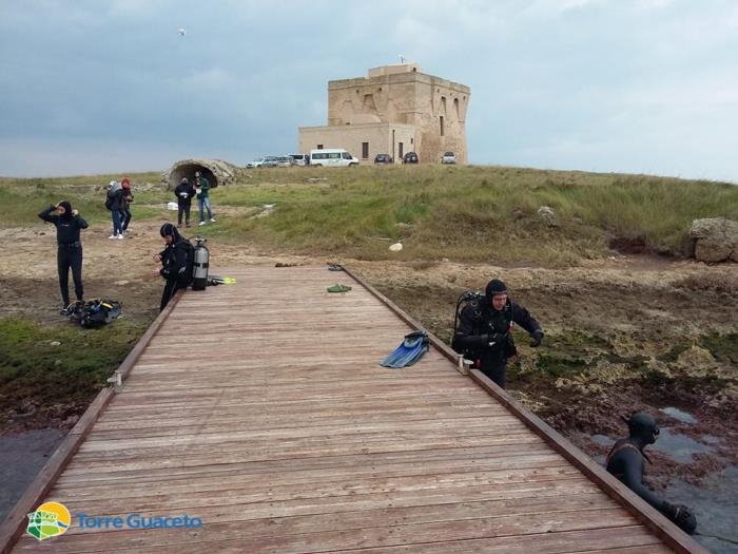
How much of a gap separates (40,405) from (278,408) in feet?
14.1

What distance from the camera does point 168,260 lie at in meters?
10.0

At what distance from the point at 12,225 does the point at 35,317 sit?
477 inches

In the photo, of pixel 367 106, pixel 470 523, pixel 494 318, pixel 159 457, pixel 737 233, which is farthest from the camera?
pixel 367 106

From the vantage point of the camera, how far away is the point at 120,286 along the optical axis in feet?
45.5

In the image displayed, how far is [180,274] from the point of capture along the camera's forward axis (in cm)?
1028

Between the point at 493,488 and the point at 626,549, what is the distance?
2.77ft

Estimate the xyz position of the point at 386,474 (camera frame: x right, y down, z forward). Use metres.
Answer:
(0.11, 1.27, 4.02)

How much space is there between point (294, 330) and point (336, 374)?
6.45 feet

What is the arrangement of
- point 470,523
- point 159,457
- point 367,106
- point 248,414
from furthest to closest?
point 367,106
point 248,414
point 159,457
point 470,523

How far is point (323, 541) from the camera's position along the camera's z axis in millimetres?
3258

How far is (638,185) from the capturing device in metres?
22.5

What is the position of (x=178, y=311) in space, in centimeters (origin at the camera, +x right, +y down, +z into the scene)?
(-275, 50, 905)

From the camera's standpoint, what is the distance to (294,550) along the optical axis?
318cm

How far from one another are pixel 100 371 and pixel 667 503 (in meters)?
7.34

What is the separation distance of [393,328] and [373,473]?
4181mm

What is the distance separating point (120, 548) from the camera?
3174 mm

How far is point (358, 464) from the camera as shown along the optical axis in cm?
416

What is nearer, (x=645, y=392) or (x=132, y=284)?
(x=645, y=392)

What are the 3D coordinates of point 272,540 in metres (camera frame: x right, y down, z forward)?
(-0.50, 1.37, 3.26)

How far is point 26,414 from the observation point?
7.63m

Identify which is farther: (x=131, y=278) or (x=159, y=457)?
(x=131, y=278)

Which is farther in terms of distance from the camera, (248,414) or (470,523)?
(248,414)
